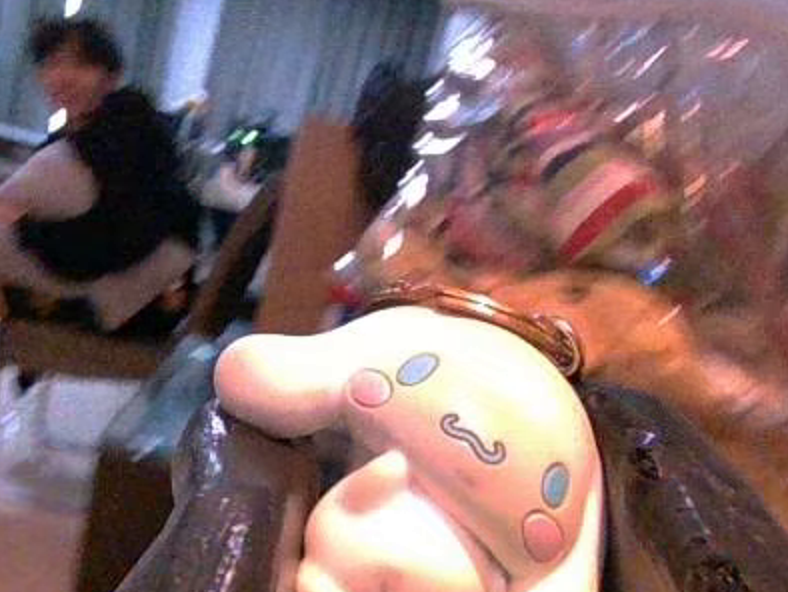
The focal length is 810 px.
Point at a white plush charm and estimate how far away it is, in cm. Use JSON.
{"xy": [471, 513], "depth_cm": 7.8}
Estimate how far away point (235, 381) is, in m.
0.09
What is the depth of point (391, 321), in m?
0.09
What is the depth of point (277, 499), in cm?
7.7
